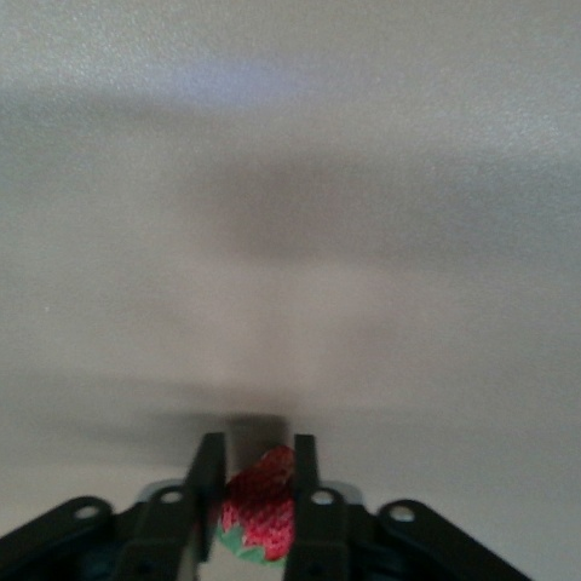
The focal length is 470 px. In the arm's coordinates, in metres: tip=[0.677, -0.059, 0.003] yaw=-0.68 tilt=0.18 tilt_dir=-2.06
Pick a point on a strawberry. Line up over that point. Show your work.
Strawberry: pixel (258, 505)
Going straight down, the gripper lands at: (261, 462)
Offset right in the picture: about -0.001 m
Offset up in the picture: about 0.001 m
Picture right, in the arm's axes = (cos(yaw), sin(yaw)) = (cos(-0.68), sin(-0.68)) = (0.778, -0.629)
Picture up, in the arm's axes = (-sin(yaw), cos(yaw)) = (0.629, 0.778)
Move = offset right * picture right + offset up * picture up = -0.001 * (0.778, -0.629) + 0.001 * (0.629, 0.778) = (0.000, 0.001) m
Goal = tip + move = (0.677, -0.059) + (0.000, 0.001) = (0.677, -0.058) m
Distance to move = sqrt(0.000^2 + 0.001^2) = 0.001 m
Lined up to begin with (within 0.02 m)? 0.001 < 0.02, so yes
